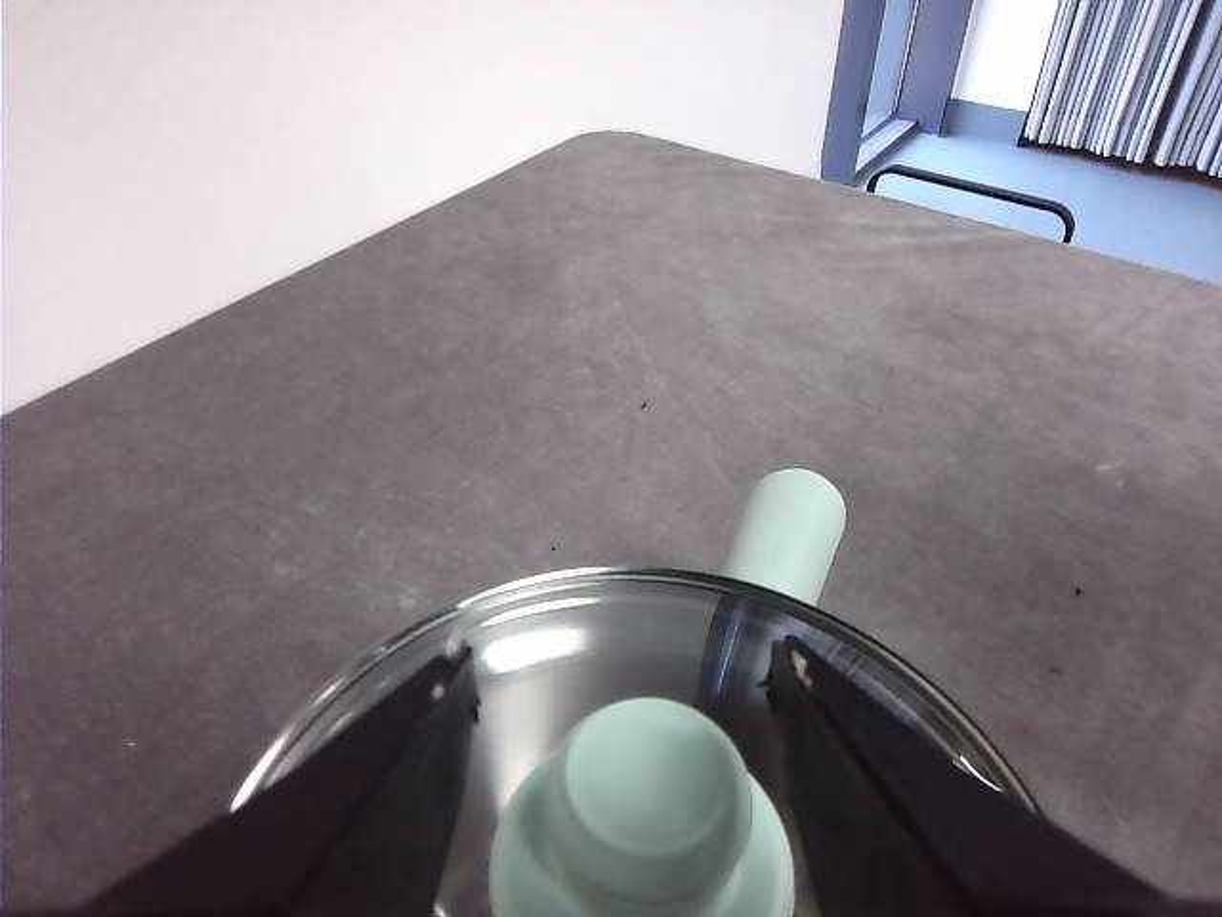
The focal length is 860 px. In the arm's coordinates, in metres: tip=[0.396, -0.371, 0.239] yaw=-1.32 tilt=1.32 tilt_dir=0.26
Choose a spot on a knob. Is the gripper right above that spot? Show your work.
Knob: pixel (638, 812)
Where the gripper would land: (636, 744)
Gap right in the image ≈ 0.000 m
Gap up in the image ≈ -0.010 m
Image right, in the arm's axes = (cos(yaw), sin(yaw)) = (cos(-1.32), sin(-1.32)) = (0.248, -0.969)
Image up, in the arm's axes = (-sin(yaw), cos(yaw)) = (0.969, 0.248)
Move = gap right × image right + gap up × image up = 0.000 × (0.248, -0.969) + (-0.010) × (0.969, 0.248) = (-0.010, -0.002) m
Goal = tip + move = (0.396, -0.371) + (-0.010, -0.002) = (0.386, -0.373) m
Length of the move = √((-0.010)² + (-0.002)²) = 0.010 m
Lined up (within 0.02 m)? 0.010 < 0.02, so yes
